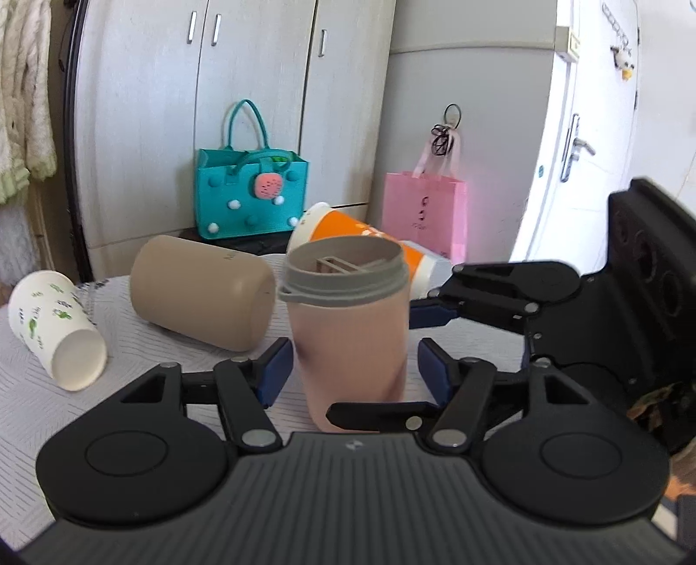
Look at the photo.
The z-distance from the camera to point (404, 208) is 1.044 meters.
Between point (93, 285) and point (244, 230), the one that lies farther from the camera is point (244, 230).
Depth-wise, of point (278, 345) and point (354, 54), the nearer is point (278, 345).
